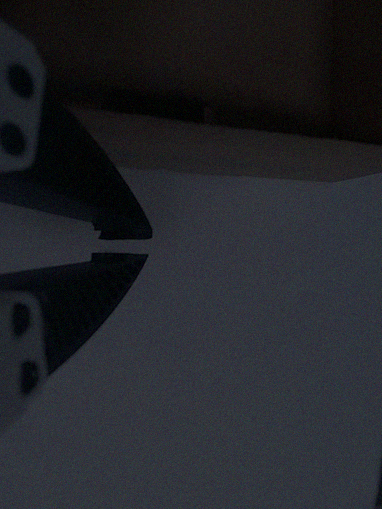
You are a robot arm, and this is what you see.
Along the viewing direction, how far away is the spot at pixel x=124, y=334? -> It's roughly 8 inches from the lens.
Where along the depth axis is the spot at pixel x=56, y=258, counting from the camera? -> The spot at pixel x=56, y=258 sits about 7 inches away.
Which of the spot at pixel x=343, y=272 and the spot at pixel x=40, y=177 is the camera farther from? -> the spot at pixel x=343, y=272
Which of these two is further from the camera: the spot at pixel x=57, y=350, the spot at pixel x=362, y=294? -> The farther one is the spot at pixel x=362, y=294.
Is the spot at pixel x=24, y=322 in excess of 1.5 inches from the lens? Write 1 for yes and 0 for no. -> 1
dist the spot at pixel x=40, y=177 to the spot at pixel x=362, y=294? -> Straight line: 9 inches.
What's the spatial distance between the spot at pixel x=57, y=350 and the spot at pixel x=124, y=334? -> ~4 inches
